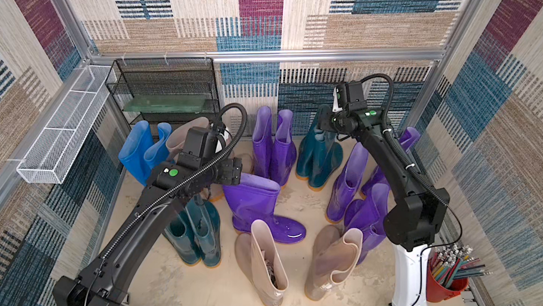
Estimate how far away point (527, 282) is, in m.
0.712
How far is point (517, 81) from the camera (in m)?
0.717
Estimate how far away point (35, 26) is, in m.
0.738
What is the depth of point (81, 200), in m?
0.918
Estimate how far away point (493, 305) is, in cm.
82.6
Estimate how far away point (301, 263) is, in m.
0.909
